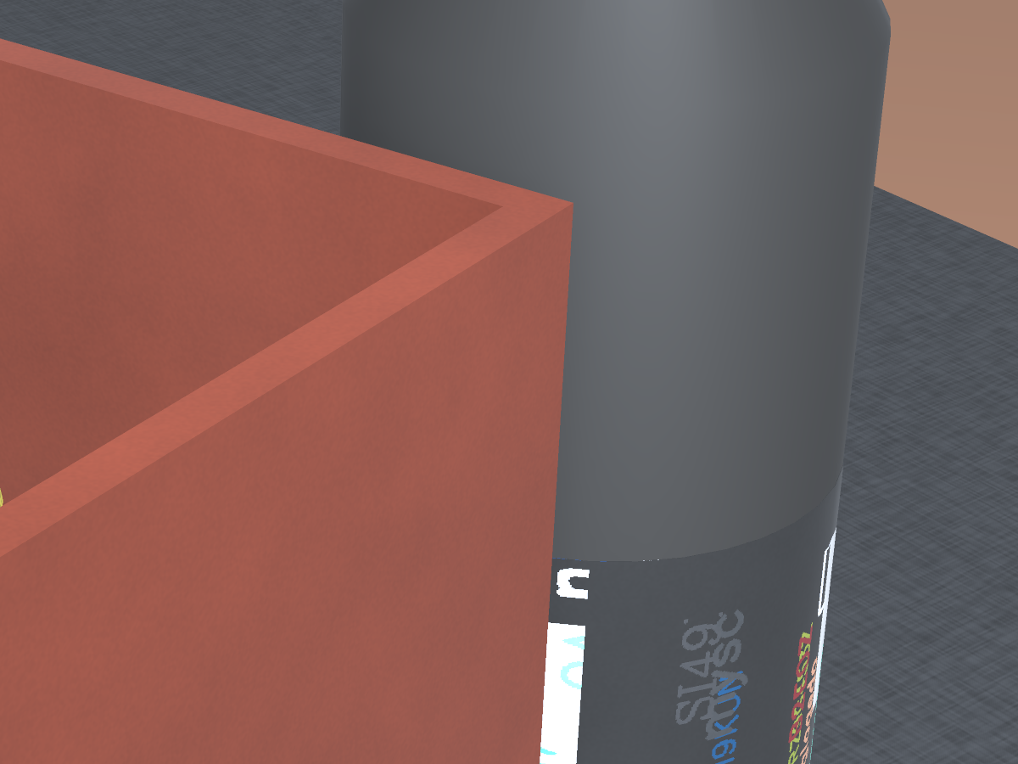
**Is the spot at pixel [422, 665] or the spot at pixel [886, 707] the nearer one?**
the spot at pixel [422, 665]

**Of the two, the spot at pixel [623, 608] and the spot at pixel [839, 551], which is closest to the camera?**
the spot at pixel [623, 608]

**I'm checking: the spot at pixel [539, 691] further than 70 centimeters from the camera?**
no

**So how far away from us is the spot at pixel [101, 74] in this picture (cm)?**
45.7 centimeters

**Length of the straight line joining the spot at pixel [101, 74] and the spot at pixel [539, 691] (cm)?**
12.1 centimeters

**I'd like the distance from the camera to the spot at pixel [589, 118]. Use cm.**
42.2 centimeters

